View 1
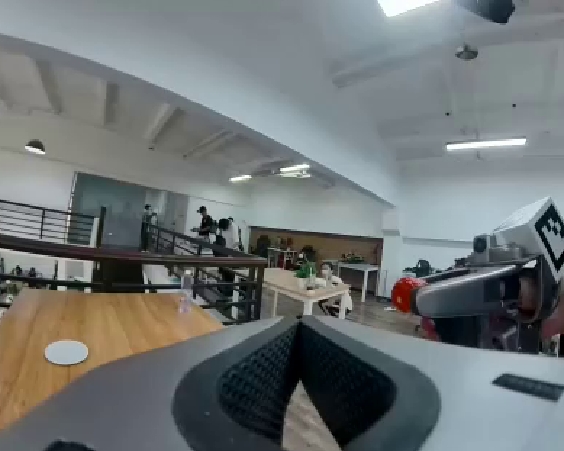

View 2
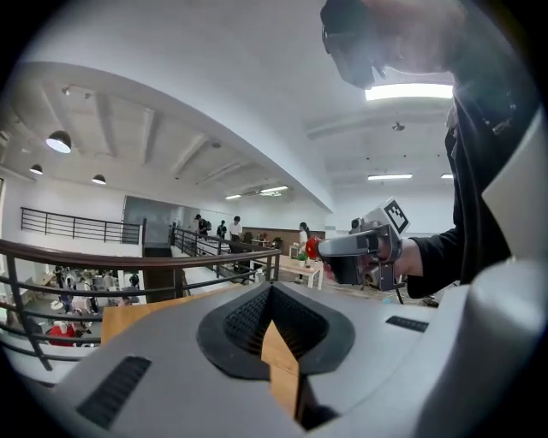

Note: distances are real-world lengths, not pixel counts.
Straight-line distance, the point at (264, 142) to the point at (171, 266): 1.12 m.
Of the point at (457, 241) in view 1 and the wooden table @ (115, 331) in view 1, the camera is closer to the wooden table @ (115, 331) in view 1.
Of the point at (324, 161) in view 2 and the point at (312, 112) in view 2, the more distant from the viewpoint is the point at (324, 161) in view 2.
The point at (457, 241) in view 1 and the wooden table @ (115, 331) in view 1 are 3.32 m apart.
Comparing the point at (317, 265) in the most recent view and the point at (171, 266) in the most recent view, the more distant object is the point at (317, 265) in the most recent view.
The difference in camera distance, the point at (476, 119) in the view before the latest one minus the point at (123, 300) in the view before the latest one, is 0.74 m.
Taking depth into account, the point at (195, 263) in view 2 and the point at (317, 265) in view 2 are 1.30 m apart.
